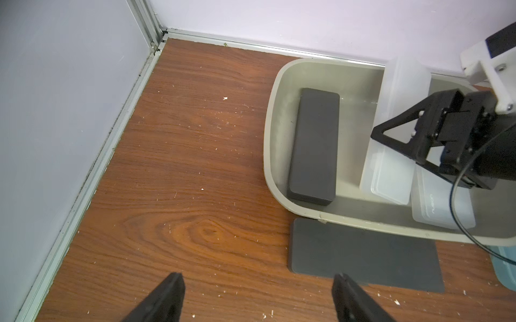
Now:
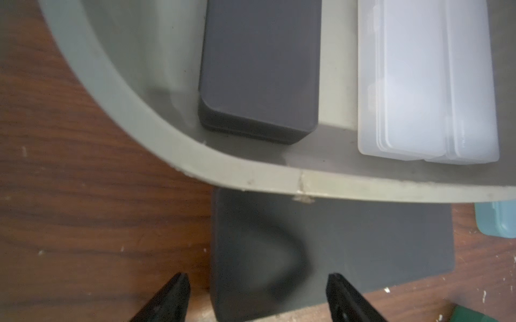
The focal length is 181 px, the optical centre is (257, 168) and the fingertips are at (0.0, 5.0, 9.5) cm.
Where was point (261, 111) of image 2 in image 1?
[311, 192]
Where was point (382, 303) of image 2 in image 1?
[393, 310]
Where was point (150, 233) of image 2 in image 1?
[267, 236]
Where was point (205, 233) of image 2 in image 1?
[287, 240]
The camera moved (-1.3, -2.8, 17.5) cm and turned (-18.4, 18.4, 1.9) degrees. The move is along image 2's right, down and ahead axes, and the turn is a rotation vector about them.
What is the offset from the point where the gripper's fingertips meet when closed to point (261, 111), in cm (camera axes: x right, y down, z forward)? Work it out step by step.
In image 1: (311, 192)
Lens distortion: small, but non-square pixels can throw off triangulation
Depth by eye ≈ 9.7 cm
Right of the camera ≈ 0.2 cm
Down from the camera ≈ -2.9 cm
Offset = (right, down, depth) − fingertips = (0.2, -2.9, 9.7) − (0.0, 5.0, 9.5) = (0.2, -7.9, 0.2) cm
If I closed now, would that point be between the fingertips? no
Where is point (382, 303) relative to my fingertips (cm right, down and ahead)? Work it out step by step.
In image 1: (393, 310)
Lens distortion: small
Without the rotation = (393, 310) rotated by (18.4, -18.4, -1.9) degrees = (307, 218)
Shift in y = 218 − 303 = -85 px
Pixels from centre = 218 − 168 = 50 px
Depth = (focal length × move down − pixels from centre × move ahead) ÷ shift = (181 × (-2.8) − 50 × 17.5) ÷ (-85) = (-506.8 − 875) ÷ (-85) = -1381.8 ÷ (-85) = 16.3 cm
Right of the camera ≈ 11.4 cm
Down from the camera ≈ 11.4 cm
Offset = (right, down, depth) − fingertips = (11.4, 11.4, 16.3) − (0.0, 5.0, 9.5) = (11.4, 6.4, 6.8) cm
If I closed now, would that point be between the fingertips? no
